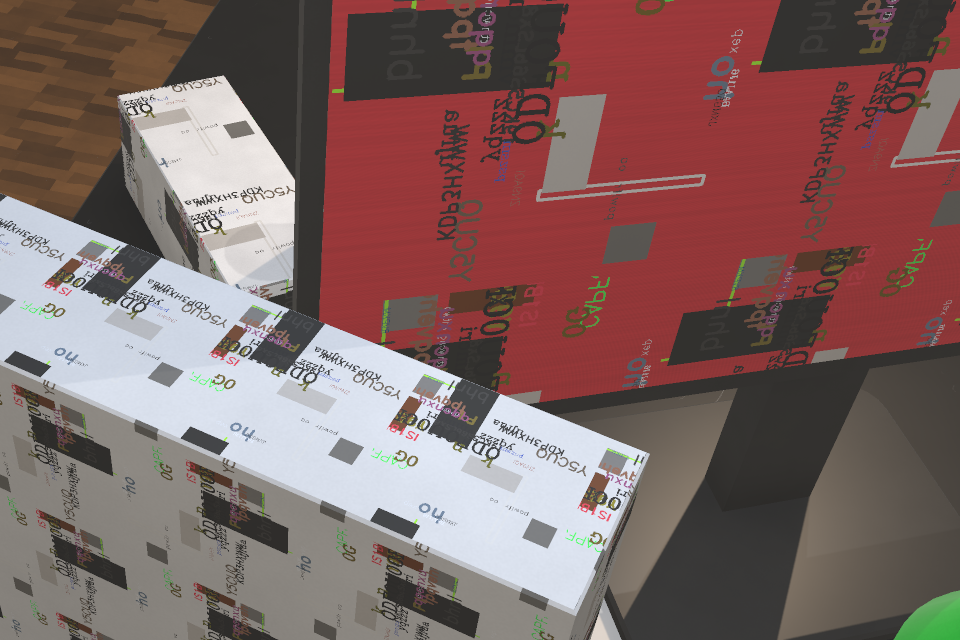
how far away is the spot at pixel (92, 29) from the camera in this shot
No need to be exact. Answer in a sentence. The estimated depth of the spot at pixel (92, 29) from the camera is 2621 millimeters.
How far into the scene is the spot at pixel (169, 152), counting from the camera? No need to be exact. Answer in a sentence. The spot at pixel (169, 152) sits 783 millimeters from the camera.
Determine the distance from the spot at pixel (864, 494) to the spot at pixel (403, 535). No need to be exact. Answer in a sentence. The actual distance between the spot at pixel (864, 494) and the spot at pixel (403, 535) is close to 502 millimeters.
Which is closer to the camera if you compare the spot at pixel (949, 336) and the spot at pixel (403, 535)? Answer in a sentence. The spot at pixel (949, 336) and the spot at pixel (403, 535) differ in depth, and the closer of them is the spot at pixel (403, 535).
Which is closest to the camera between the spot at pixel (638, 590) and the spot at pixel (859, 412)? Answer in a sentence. Between the spot at pixel (638, 590) and the spot at pixel (859, 412), the lens is nearest to the spot at pixel (638, 590).
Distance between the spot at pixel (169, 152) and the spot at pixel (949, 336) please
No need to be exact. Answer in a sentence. The direct distance between the spot at pixel (169, 152) and the spot at pixel (949, 336) works out to 460 millimeters.
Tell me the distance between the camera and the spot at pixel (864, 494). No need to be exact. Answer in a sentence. The camera sees the spot at pixel (864, 494) at a depth of 733 millimeters.
